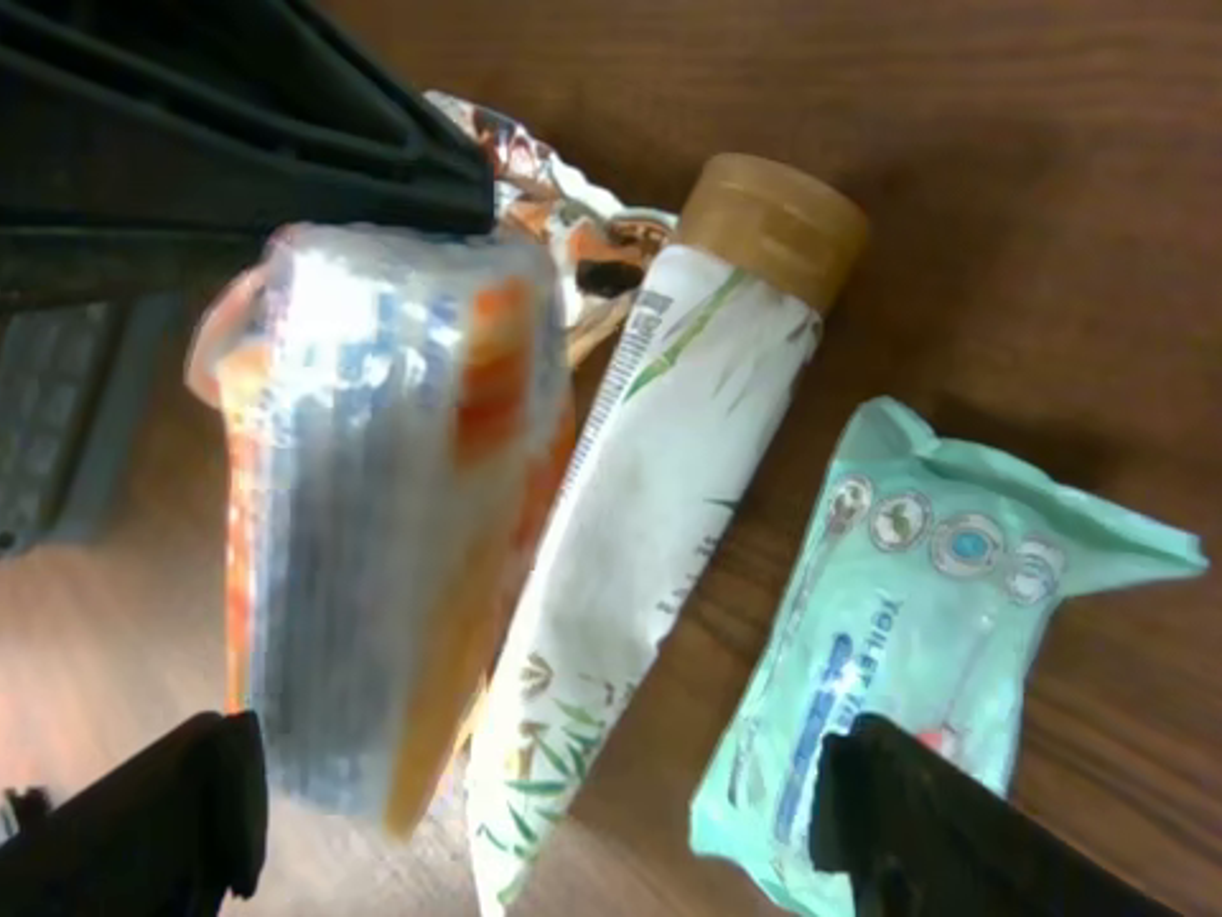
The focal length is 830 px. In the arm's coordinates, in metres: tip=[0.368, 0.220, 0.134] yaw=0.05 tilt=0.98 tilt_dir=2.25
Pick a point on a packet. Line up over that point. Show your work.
Packet: at (388, 513)
Going straight down, the gripper lands at: (924, 742)
Error right in the image ≈ -0.001 m
Error up in the image ≈ 0.025 m
Image right, in the arm's axes = (cos(yaw), sin(yaw)) = (cos(0.05), sin(0.05)) = (0.999, 0.050)
Image up, in the arm's axes = (-sin(yaw), cos(yaw)) = (-0.050, 0.999)
Move = error right × image right + error up × image up = -0.001 × (0.999, 0.050) + 0.025 × (-0.050, 0.999) = (-0.002, 0.025) m
New position = tip + move = (0.368, 0.220) + (-0.002, 0.025) = (0.366, 0.245) m
Length of the move = √((-0.002)² + 0.025²) = 0.025 m
Lined up before moving (within 0.02 m)? 0.025 ≥ 0.02, so no
